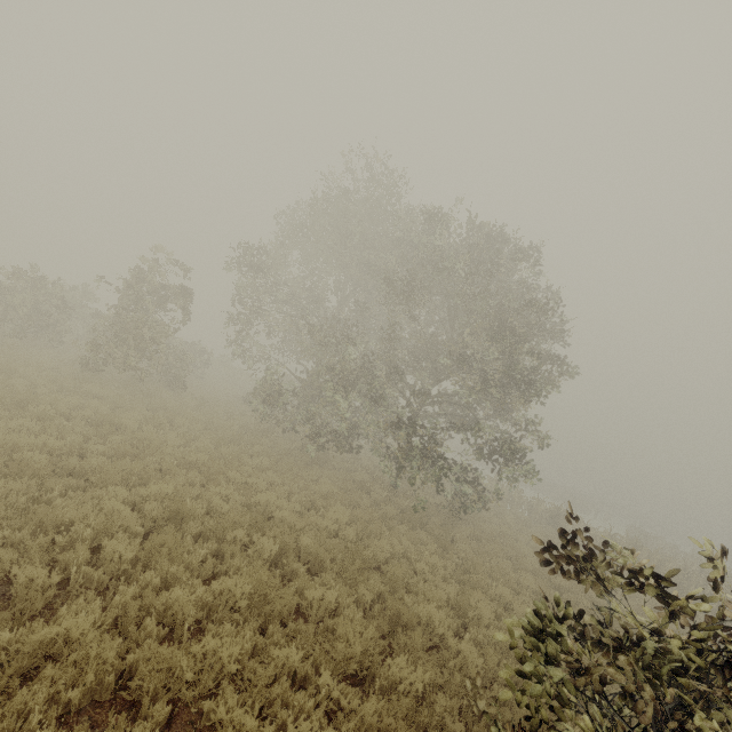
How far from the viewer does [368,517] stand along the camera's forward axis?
1149 centimetres

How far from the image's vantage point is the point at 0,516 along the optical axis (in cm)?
546

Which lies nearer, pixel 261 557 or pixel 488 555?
pixel 261 557

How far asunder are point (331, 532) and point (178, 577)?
493 centimetres

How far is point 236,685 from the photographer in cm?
473

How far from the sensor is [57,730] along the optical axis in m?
3.55

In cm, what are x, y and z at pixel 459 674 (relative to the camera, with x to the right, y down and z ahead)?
(148, 491, 583)

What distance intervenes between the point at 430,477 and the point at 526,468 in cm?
312

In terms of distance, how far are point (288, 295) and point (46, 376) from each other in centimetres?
1076

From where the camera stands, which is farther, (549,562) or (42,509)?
(42,509)

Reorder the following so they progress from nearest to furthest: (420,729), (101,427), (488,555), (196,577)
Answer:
(420,729) < (196,577) < (101,427) < (488,555)

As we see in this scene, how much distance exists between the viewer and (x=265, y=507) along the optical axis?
9.77 metres

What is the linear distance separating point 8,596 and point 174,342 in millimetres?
22409

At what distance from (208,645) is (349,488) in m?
9.94

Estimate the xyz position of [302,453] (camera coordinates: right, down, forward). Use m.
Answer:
(-2.99, 4.12, 17.22)

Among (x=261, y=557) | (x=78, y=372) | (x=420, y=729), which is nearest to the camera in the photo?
(x=420, y=729)

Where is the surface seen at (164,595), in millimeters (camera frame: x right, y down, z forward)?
(-2868, 3258, 5199)

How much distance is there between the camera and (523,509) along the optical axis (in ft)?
89.1

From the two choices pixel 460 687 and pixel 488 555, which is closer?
pixel 460 687

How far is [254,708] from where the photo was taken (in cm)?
434

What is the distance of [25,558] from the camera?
198 inches

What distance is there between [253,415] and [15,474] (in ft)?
46.8

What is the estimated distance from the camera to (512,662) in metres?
7.25
